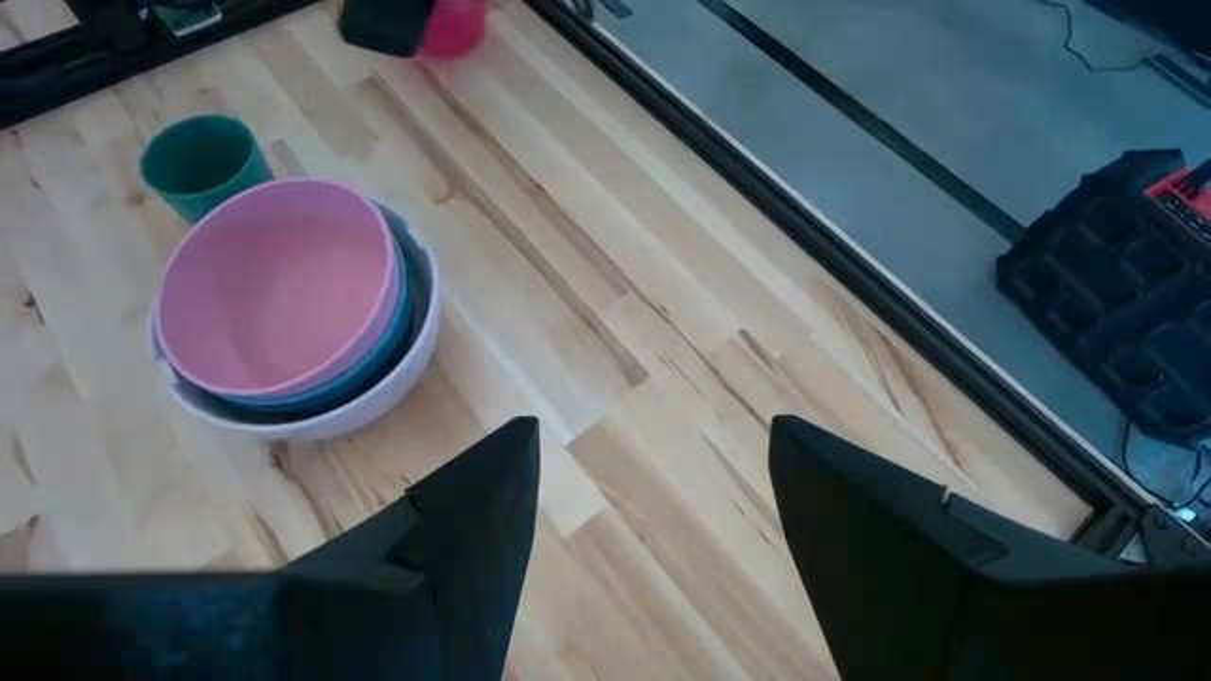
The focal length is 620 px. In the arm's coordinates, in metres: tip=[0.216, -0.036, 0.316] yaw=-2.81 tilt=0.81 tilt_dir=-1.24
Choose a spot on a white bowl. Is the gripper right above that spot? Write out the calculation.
White bowl: pixel (388, 369)
Where the gripper would land: (620, 588)
Offset right in the image ≈ -0.148 m
Offset up in the image ≈ 0.124 m
Image right, in the arm's axes = (cos(yaw), sin(yaw)) = (cos(-2.81), sin(-2.81)) = (-0.946, -0.326)
Image up, in the arm's axes = (-sin(yaw), cos(yaw)) = (0.326, -0.946)
Move = offset right × image right + offset up × image up = -0.148 × (-0.946, -0.326) + 0.124 × (0.326, -0.946) = (0.180, -0.069) m
Goal = tip + move = (0.216, -0.036) + (0.180, -0.069) = (0.396, -0.105) m
Distance to move = √(0.180² + (-0.069)²) = 0.193 m
Lined up (within 0.02 m)? 0.193 ≥ 0.02, so no
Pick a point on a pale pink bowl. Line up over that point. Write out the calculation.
Pale pink bowl: pixel (284, 294)
Where the gripper would land: (620, 588)
Offset right in the image ≈ -0.240 m
Offset up in the image ≈ 0.191 m
Image right, in the arm's axes = (cos(yaw), sin(yaw)) = (cos(-2.81), sin(-2.81)) = (-0.946, -0.326)
Image up, in the arm's axes = (-sin(yaw), cos(yaw)) = (0.326, -0.946)
Move = offset right × image right + offset up × image up = -0.240 × (-0.946, -0.326) + 0.191 × (0.326, -0.946) = (0.289, -0.102) m
Goal = tip + move = (0.216, -0.036) + (0.289, -0.102) = (0.505, -0.138) m
Distance to move = √(0.289² + (-0.102)²) = 0.306 m
Lined up to begin with (within 0.02 m)? 0.306 ≥ 0.02, so no
